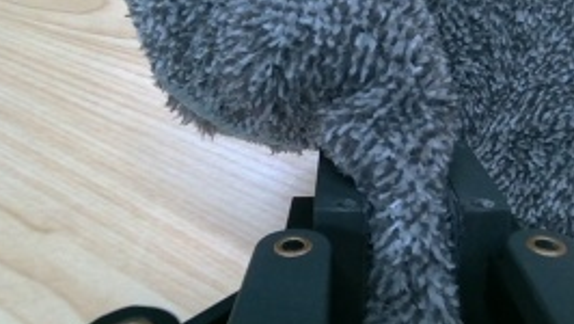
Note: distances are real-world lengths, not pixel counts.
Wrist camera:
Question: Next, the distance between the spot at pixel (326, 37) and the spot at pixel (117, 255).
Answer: Straight line: 13.2 centimeters.

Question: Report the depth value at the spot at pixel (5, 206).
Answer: About 19.5 centimeters.

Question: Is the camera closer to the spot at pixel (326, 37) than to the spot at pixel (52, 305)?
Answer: yes

